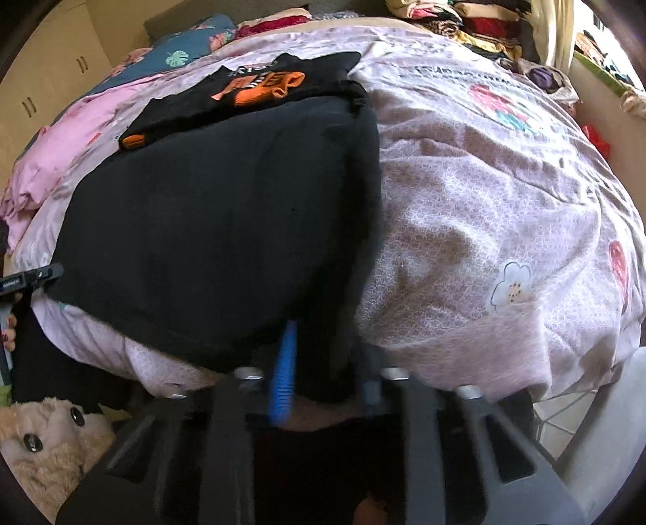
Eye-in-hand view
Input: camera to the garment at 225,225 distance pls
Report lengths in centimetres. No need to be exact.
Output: About 14 cm from the camera.
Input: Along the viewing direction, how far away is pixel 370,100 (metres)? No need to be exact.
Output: It's 0.19 m away.
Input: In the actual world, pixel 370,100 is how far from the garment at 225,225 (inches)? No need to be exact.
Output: It comes to 7 in.
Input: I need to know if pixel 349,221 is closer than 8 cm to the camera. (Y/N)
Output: N
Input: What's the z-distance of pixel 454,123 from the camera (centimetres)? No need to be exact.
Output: Looks like 14 cm.
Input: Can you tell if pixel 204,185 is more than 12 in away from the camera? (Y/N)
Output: N
